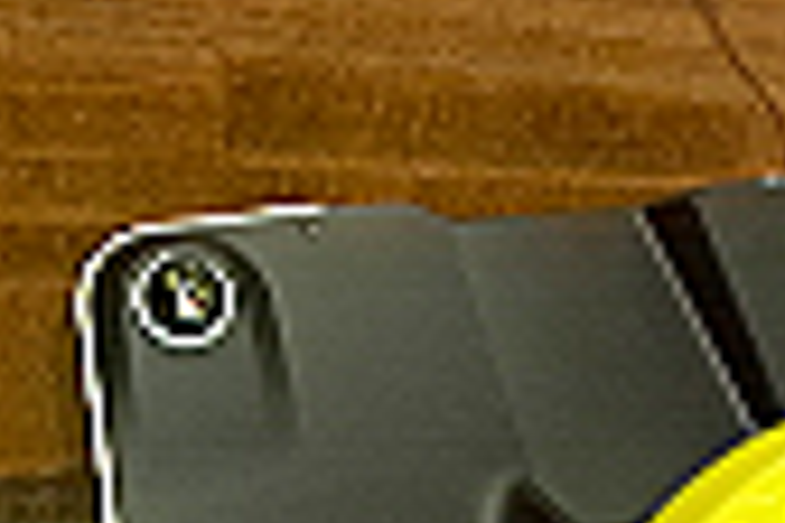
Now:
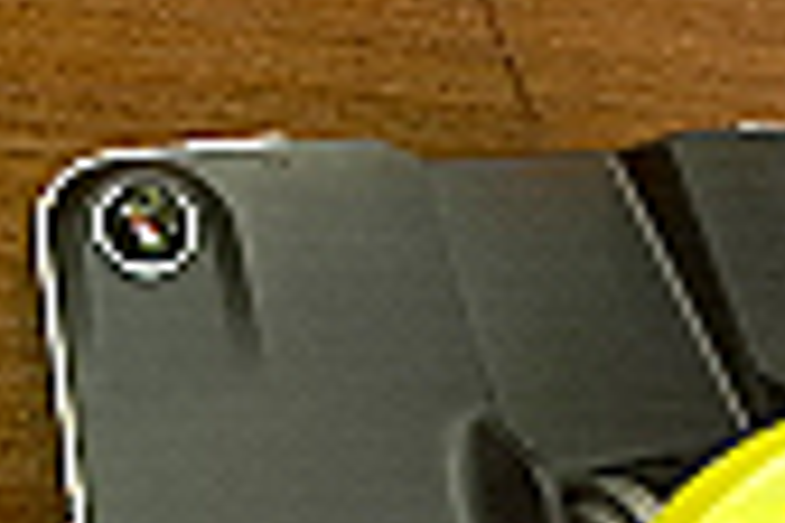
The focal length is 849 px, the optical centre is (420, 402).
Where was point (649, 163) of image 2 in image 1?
[677, 220]
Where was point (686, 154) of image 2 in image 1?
[713, 209]
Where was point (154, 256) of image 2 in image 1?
[191, 328]
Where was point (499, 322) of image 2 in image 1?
[530, 380]
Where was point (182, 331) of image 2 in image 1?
[219, 399]
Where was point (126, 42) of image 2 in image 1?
[156, 107]
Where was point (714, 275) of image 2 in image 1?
[743, 329]
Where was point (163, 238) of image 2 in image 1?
[201, 310]
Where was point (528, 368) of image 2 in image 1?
[560, 427]
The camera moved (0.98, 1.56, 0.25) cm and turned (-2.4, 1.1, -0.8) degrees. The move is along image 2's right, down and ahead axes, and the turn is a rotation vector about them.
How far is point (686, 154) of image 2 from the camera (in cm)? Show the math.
Same point in image 1: (713, 209)
Lens distortion: small
Corrected for the turn = (713, 209) rotated by (2.4, -1.1, 0.8) degrees = (701, 177)
Parallax in y = 177 − 154 = 23 px
Pixels from centre = 177 − 402 = -225 px
Depth = (focal length × move down − pixels from centre × move ahead) / parallax = (849 × 1.56 − (-225) × 0.25) / 23 = (1324.44 − (-56.25)) / 23 = 1380.69 / 23 = 60.0 cm
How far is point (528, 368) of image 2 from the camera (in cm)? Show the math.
Same point in image 1: (560, 427)
Lens distortion: small
Corrected for the turn = (560, 427) rotated by (2.4, -1.1, 0.8) degrees = (543, 393)
Parallax in y = 393 − 368 = 25 px
Pixels from centre = 393 − 402 = -9 px
Depth = (focal length × move down − pixels from centre × move ahead) / parallax = (849 × 1.56 − (-9) × 0.25) / 25 = (1324.44 − (-2.25)) / 25 = 1326.69 / 25 = 53.1 cm
